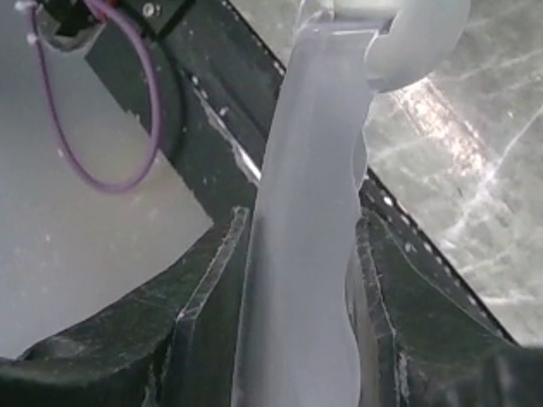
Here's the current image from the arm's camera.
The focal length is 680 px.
<question>Depth of point column 533, row 107 from the viewer?
(A) 38.3 centimetres (B) 20.7 centimetres</question>
<answer>A</answer>
<question>Guess how far point column 264, row 323 is from the lens.
(A) 8.2 centimetres (B) 12.8 centimetres (C) 20.1 centimetres</question>
<answer>B</answer>
<question>Which is more close to camera, point column 200, row 357 or point column 42, row 97?
(A) point column 200, row 357 (B) point column 42, row 97</question>
<answer>A</answer>
<question>If I'm looking through this camera, how far away is point column 28, row 199?
(A) 259.6 centimetres (B) 126.3 centimetres (C) 61.4 centimetres</question>
<answer>C</answer>
